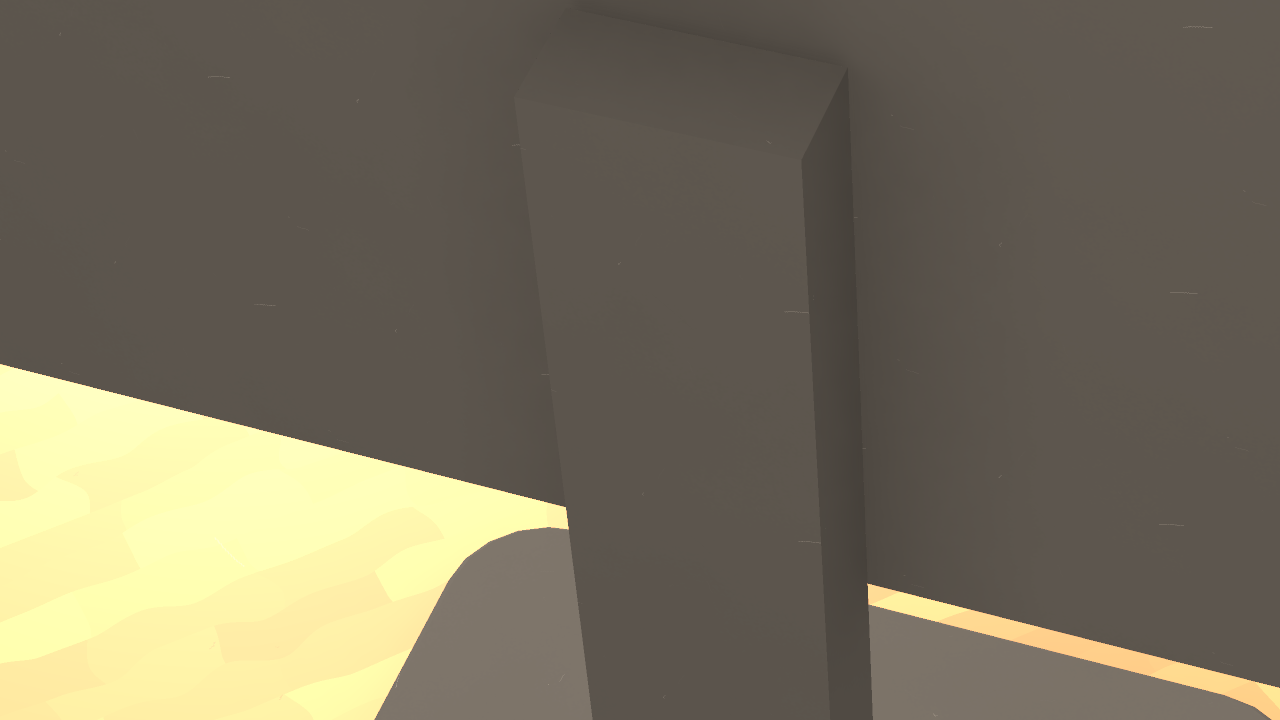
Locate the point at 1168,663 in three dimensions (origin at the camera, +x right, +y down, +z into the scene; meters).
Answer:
(0.131, 0.075, 0.947)

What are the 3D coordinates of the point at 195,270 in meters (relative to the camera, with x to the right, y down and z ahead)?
(-0.094, -0.019, 0.809)

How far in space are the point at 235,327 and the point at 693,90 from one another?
0.543 ft

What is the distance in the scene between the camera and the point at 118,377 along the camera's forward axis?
0.847 m

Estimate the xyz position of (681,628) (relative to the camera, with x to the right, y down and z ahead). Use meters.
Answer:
(0.009, 0.055, 0.790)

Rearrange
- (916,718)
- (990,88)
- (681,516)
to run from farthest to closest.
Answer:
1. (916,718)
2. (681,516)
3. (990,88)

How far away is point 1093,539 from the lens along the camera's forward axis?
763 millimetres

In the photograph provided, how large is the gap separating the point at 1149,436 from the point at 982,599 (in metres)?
0.071

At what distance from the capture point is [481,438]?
814 millimetres

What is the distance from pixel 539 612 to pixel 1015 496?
8.78 inches

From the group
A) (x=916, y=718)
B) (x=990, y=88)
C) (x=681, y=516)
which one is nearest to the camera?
(x=990, y=88)

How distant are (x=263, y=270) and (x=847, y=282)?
0.140m

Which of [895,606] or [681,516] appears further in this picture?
[895,606]

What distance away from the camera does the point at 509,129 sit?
74.0cm

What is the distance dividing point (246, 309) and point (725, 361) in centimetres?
13.4

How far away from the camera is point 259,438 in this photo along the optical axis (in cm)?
101.8

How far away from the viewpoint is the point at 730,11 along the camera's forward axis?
69.4 cm

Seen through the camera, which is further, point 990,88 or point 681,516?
point 681,516

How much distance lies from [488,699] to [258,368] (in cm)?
14.8

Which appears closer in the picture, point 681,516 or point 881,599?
point 681,516

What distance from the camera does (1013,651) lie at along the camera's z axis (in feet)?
3.084

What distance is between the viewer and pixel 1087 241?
2.305 feet

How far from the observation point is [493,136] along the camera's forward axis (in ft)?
2.437
